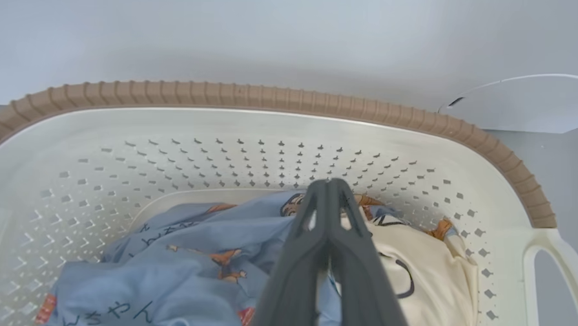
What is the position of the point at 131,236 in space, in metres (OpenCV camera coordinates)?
(-0.097, 0.045, 0.221)

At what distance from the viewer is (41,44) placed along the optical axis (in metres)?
0.165

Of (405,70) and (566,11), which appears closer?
(566,11)

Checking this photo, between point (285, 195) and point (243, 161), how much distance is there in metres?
0.050

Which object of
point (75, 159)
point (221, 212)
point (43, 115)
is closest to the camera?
point (43, 115)

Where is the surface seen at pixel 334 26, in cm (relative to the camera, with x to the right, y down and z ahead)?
(2.0, -6.2, 13.8)

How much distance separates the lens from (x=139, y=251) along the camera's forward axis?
206 millimetres

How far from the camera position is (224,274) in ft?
0.700

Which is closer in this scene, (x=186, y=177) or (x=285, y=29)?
(x=285, y=29)

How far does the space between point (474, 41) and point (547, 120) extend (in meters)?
0.187

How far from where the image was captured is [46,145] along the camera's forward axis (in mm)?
164

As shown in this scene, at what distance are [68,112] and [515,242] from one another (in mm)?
229

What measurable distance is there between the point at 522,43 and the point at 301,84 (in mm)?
126

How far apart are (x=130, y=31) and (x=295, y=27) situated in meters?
0.075

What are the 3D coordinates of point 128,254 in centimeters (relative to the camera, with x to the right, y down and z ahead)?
(-9.3, 5.3, 20.8)

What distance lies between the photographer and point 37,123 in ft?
0.498

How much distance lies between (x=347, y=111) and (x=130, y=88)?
0.344ft

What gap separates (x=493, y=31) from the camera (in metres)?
0.133

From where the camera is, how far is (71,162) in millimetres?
182

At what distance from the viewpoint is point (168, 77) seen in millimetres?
196

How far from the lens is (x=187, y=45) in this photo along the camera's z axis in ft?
0.528

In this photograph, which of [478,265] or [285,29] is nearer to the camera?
[285,29]

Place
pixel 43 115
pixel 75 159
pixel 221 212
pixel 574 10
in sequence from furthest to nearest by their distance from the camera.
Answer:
pixel 221 212 > pixel 75 159 > pixel 43 115 > pixel 574 10
